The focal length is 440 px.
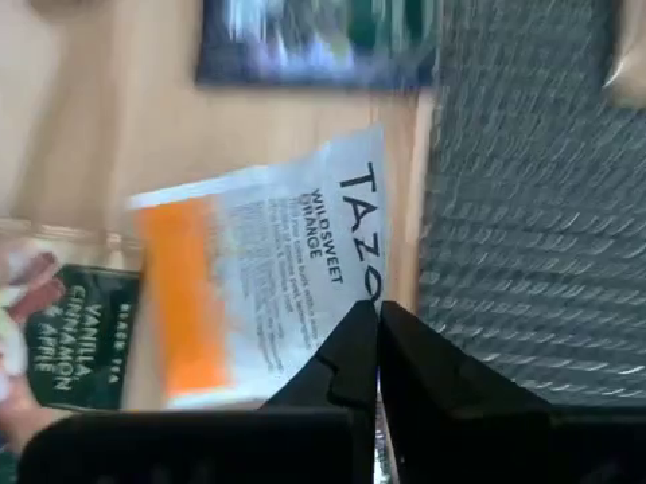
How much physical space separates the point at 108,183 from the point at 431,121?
0.359 ft

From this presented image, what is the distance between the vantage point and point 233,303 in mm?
142

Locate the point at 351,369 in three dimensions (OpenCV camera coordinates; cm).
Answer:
(0.5, 2.0, 6.9)

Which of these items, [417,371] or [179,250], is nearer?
[417,371]

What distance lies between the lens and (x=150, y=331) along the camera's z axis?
143mm

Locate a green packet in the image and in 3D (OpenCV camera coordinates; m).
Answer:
[84,355], at (-0.078, 0.037, 0.143)

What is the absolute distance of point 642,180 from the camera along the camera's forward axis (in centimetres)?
13.5

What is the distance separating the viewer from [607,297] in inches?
5.24

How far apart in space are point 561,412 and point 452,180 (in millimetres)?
113

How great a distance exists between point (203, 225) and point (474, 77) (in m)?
0.10

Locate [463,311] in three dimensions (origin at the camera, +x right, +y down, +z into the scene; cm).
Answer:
(4.5, 2.2, 13.6)

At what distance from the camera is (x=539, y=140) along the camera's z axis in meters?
0.14

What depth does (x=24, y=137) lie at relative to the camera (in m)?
0.15

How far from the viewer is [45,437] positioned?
3.5cm

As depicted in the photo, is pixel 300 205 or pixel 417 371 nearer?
pixel 417 371

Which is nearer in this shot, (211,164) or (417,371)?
(417,371)

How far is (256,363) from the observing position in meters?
0.14

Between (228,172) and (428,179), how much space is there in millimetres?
66
